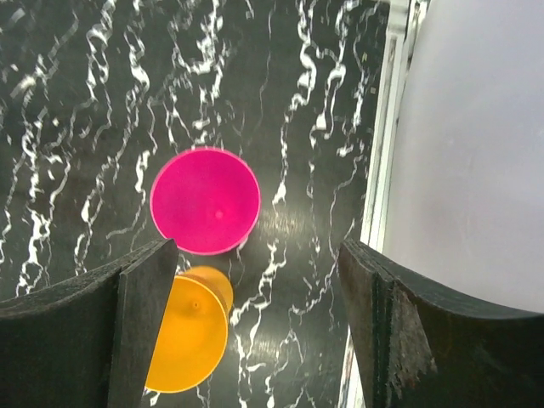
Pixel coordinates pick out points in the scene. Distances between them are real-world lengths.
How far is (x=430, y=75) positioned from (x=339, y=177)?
171 mm

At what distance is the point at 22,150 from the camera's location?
41.3 centimetres

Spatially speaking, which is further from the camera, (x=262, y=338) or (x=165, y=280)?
(x=262, y=338)

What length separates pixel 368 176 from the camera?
0.438m

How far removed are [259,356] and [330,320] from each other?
0.318 feet

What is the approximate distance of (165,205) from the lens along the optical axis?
266 millimetres

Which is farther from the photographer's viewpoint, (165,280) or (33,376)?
(165,280)

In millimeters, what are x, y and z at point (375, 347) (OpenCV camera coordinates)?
(32, 44, 103)

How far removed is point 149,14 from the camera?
44.4 centimetres

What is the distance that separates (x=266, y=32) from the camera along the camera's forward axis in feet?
1.479

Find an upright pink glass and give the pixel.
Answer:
(205, 201)

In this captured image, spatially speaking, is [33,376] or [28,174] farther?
[28,174]

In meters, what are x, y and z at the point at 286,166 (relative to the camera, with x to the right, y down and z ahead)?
(0.017, -0.053, 0.432)

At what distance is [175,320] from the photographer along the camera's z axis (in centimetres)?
32.0

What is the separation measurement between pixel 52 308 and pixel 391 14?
544 millimetres

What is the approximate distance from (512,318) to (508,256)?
226 mm

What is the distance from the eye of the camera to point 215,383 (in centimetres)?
39.8

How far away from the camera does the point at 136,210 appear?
0.414 m

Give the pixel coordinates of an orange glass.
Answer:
[183,344]
